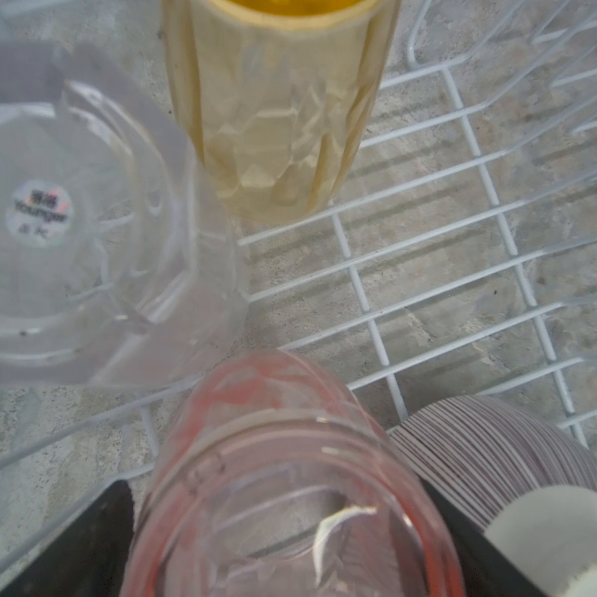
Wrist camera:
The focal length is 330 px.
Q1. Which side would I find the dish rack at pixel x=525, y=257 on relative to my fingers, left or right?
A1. right

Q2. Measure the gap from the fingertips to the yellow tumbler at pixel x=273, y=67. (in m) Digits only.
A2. 0.107

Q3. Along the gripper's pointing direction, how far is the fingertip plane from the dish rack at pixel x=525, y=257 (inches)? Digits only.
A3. 3.8

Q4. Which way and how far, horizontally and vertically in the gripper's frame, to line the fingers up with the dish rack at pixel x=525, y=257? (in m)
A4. right: 0.129 and up: 0.034

